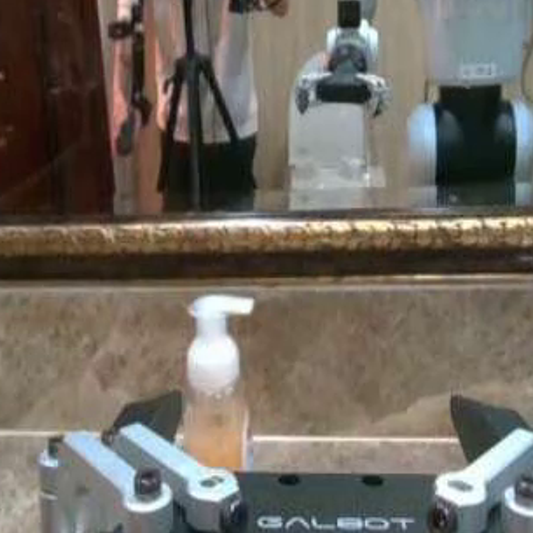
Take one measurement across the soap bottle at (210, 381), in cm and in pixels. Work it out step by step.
Physical size ~ 4.1 cm
Endpoints: (188, 381), (241, 383)
Apparent size = sqrt((241 - 188)**2 + (383 - 381)**2) = 53 px
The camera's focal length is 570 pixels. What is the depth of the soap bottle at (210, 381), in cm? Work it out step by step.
Depth = focal length * physical size / apparent size = 570 * 4.1 / 53 = 44.1 cm
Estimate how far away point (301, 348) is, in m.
0.551
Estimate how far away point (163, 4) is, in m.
1.615
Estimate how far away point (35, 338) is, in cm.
56.8
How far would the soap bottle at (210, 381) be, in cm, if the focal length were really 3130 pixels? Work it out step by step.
Depth = focal length * physical size / apparent size = 3130 * 4.1 / 53 = 242.1 cm
